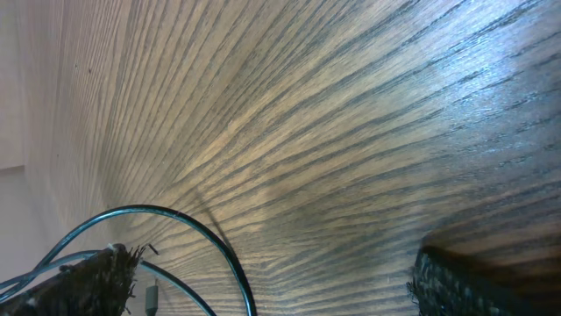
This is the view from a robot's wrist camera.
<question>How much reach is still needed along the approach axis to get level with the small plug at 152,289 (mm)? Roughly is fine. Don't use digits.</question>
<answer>one hundred thirty-seven millimetres</answer>
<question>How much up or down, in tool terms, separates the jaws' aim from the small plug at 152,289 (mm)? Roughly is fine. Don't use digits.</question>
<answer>one hundred seventy-six millimetres down</answer>
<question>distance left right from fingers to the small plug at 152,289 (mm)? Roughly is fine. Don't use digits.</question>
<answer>one hundred thirty-one millimetres to the left</answer>
